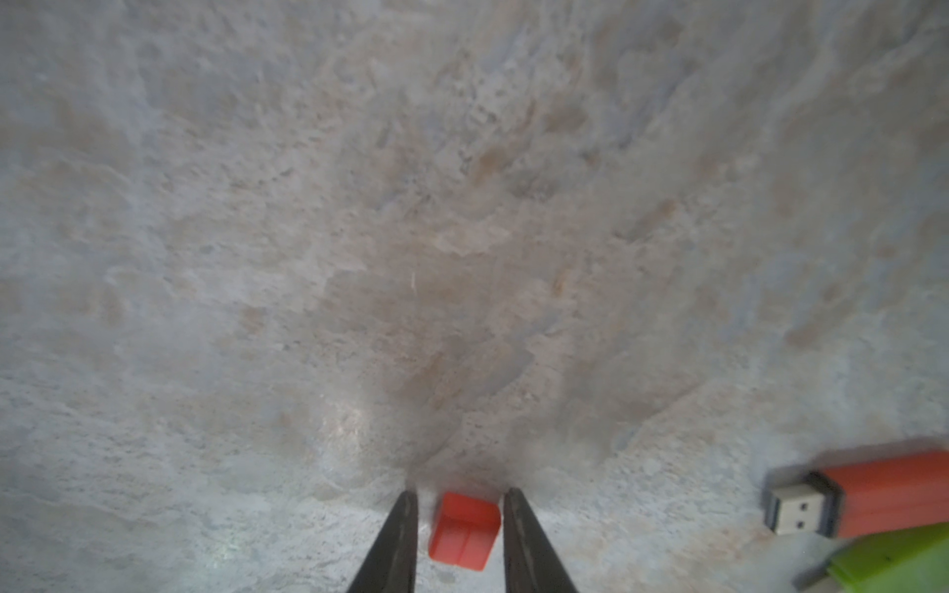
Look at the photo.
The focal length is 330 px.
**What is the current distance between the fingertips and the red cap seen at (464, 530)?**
0.7 cm.

